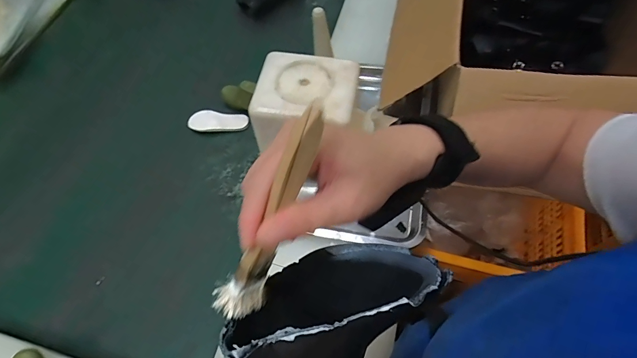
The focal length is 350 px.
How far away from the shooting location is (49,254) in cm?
69.2

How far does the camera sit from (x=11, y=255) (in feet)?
2.258

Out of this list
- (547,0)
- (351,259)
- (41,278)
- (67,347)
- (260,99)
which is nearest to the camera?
(351,259)

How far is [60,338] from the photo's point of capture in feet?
1.901

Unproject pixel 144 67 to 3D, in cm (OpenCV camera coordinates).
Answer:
(-44.2, -28.3, 89.3)

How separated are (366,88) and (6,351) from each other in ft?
2.546

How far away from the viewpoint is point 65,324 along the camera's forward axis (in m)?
0.592

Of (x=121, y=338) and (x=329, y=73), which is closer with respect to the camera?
(x=329, y=73)

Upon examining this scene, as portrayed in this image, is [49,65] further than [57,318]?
Yes

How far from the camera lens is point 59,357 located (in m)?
0.532

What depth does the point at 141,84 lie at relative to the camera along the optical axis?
896mm

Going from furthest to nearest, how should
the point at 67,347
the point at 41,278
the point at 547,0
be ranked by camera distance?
the point at 547,0, the point at 41,278, the point at 67,347

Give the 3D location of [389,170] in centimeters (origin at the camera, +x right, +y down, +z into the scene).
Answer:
(4.3, -0.5, 21.2)

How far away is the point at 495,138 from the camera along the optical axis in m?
0.273

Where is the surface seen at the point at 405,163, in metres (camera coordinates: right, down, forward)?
(0.055, -0.010, 0.220)

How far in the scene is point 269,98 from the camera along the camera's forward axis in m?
0.501

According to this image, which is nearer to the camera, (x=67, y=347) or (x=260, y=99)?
(x=260, y=99)

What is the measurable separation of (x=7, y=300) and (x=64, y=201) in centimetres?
21.5

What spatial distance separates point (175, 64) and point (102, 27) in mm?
217

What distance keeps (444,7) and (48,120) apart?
0.924 meters

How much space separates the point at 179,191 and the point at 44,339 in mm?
324

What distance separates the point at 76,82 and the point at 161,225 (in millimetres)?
490

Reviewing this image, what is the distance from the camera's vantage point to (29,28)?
3.079 ft
